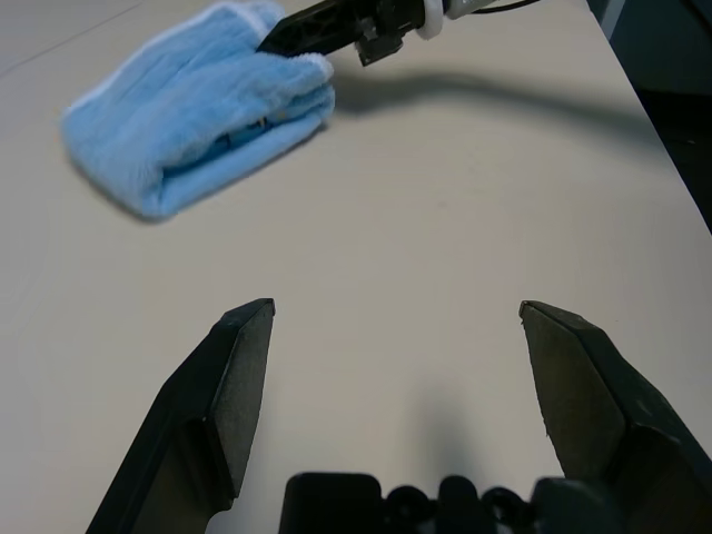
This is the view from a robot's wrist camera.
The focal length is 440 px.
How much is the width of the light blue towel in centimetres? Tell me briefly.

Best guess: 14.9 cm.

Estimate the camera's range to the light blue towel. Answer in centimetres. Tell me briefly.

Roughly 27.2 cm.

